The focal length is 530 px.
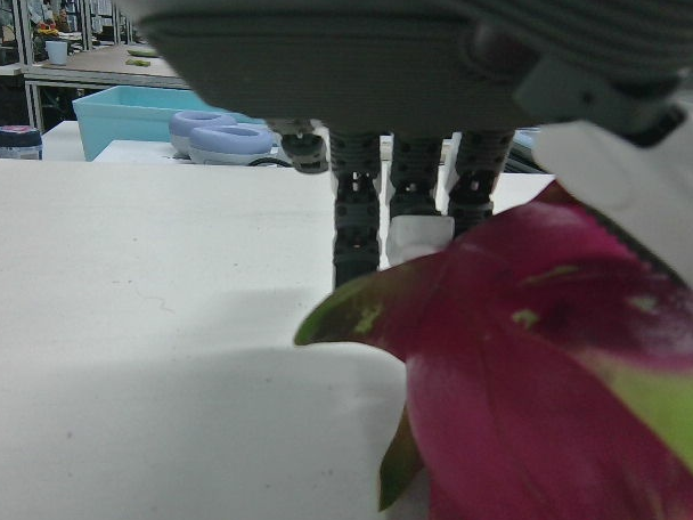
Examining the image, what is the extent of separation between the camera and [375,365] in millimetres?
244

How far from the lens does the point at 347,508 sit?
0.170m

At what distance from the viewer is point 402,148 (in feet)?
0.503

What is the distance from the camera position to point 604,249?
0.103m

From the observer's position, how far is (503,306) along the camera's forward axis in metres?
0.105

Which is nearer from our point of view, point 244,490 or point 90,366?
point 244,490

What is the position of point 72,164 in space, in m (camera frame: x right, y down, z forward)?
(-0.261, -0.091, 0.503)

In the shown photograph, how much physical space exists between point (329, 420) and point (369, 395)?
0.080 ft

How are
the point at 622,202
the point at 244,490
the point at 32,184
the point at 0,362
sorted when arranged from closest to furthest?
the point at 622,202 < the point at 244,490 < the point at 0,362 < the point at 32,184

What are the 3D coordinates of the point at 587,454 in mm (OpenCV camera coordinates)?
(41, 33, 90)

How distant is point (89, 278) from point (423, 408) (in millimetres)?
243

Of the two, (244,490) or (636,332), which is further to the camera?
(244,490)

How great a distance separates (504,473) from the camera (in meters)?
0.100

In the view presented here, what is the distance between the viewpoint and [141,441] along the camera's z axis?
0.189 m

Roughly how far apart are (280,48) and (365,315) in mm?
71

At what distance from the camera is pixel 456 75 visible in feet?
0.273

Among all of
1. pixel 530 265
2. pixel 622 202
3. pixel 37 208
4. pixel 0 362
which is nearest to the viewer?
pixel 622 202

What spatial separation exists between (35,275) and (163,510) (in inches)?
7.50

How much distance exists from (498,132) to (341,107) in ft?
0.231

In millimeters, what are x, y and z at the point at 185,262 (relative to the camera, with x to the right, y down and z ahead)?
(-100, 2, 327)

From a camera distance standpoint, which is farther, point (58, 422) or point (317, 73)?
point (58, 422)

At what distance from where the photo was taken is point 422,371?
4.69 inches

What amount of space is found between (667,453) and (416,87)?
7.2 cm
